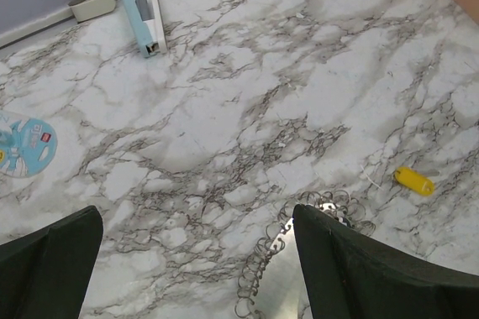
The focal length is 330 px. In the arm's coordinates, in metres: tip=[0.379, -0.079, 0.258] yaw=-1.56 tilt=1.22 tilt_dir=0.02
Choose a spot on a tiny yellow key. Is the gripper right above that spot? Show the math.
Tiny yellow key: at (413, 180)
Going straight down, the gripper lands at: (210, 260)
Gap right in the image: about 0.244 m
Gap up in the image: about 0.088 m
Image right, in the arm's axes = (cos(yaw), sin(yaw)) = (cos(-1.56), sin(-1.56)) = (0.011, -1.000)
Image up, in the arm's axes = (-sin(yaw), cos(yaw)) = (1.000, 0.011)
Move = gap right * image right + gap up * image up = 0.244 * (0.011, -1.000) + 0.088 * (1.000, 0.011) = (0.091, -0.243) m
Goal = tip + move = (0.379, -0.079) + (0.091, -0.243) = (0.470, -0.322) m
Distance to move = sqrt(0.091^2 + (-0.243)^2) = 0.259 m
Lined up (within 0.02 m)? 0.259 >= 0.02, so no
